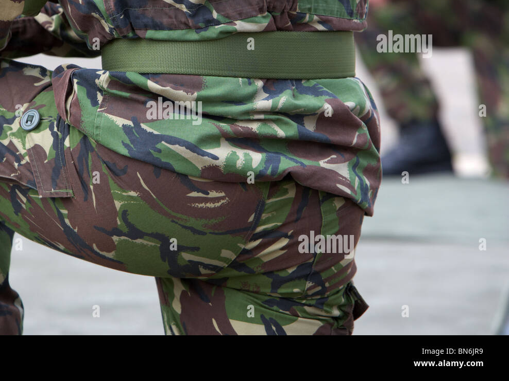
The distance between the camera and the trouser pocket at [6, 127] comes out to 1.50 m.
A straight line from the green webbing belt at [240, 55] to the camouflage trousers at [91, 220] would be 0.26 m long.
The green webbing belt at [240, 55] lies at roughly 1.42 m from the camera.
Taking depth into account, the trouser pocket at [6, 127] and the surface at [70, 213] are 0.14 m apart.
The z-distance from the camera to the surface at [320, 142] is 1.44 m.
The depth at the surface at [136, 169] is 1.42 m.
